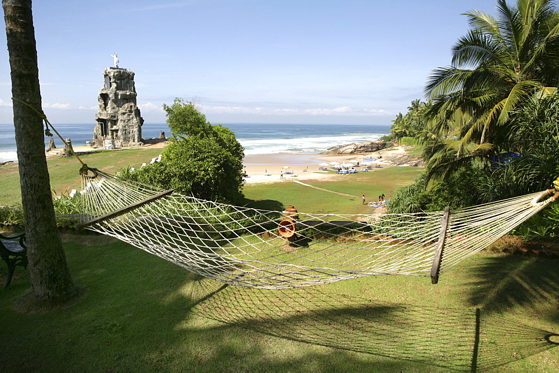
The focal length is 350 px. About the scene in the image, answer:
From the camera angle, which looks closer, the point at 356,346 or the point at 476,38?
the point at 356,346

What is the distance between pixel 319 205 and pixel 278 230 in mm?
6363

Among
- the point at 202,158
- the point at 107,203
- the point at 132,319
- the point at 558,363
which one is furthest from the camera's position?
the point at 202,158

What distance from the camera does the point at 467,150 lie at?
462cm

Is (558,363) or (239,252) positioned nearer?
(558,363)

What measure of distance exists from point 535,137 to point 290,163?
20.5 m

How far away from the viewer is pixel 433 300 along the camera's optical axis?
2.95 meters

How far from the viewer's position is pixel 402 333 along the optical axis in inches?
97.1

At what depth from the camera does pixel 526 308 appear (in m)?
2.75

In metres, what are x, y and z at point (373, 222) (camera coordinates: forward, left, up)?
(6.12, -1.65, -0.63)

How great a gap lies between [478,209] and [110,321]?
2862mm

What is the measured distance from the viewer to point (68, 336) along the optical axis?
7.98 ft

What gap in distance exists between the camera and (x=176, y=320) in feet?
8.79

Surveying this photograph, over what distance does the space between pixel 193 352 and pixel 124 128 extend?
22.4 meters

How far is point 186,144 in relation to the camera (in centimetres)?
741

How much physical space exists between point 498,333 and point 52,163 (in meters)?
17.0

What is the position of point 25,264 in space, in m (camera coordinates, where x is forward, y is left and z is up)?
(3.25, 2.36, -0.72)

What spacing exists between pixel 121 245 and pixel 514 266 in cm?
438

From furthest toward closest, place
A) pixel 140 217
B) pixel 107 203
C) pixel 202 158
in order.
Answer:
pixel 202 158 > pixel 140 217 > pixel 107 203

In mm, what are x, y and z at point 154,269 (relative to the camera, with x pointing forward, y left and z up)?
(3645, 1299, -863)

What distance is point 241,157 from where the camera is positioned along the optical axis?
35.2 feet

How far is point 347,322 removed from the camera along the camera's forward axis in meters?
2.64
